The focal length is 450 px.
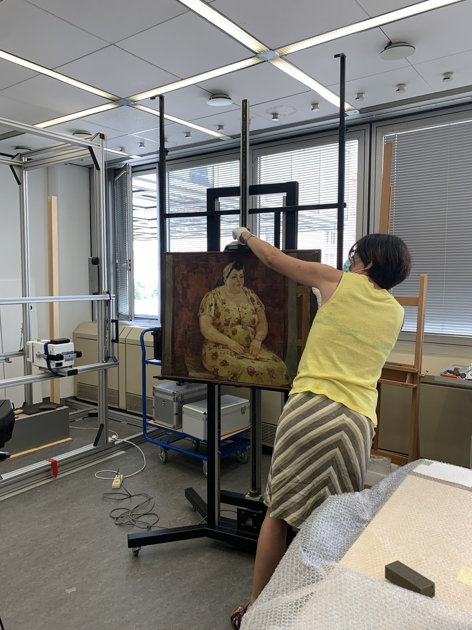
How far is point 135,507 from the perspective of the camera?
2.78 meters

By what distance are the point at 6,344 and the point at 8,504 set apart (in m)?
2.04

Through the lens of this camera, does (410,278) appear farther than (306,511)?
Yes

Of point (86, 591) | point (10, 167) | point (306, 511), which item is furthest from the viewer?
point (10, 167)

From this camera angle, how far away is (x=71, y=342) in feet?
11.0

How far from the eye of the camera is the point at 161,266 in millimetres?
2217

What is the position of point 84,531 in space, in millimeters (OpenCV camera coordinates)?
(-845, 1203, 2516)

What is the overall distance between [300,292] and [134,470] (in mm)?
2109

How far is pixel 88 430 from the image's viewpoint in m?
4.23

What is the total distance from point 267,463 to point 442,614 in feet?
9.49

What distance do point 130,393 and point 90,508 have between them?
197cm

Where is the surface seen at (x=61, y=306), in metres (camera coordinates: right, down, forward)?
(-2.00, -0.10, 5.17)

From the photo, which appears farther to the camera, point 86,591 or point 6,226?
point 6,226

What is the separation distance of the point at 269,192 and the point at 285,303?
0.55 metres

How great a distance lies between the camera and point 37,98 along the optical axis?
316cm

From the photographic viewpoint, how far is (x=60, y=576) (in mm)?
2123

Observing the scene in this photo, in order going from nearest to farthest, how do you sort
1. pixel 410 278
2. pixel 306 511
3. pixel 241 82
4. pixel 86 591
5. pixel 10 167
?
1. pixel 306 511
2. pixel 86 591
3. pixel 241 82
4. pixel 410 278
5. pixel 10 167

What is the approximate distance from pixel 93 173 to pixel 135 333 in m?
1.83

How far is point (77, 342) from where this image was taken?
523 cm

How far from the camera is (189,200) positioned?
183 inches

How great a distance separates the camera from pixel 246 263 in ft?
6.68

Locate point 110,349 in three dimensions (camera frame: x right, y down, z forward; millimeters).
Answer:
(-1008, 280, 3625)

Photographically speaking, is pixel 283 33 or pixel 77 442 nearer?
pixel 283 33
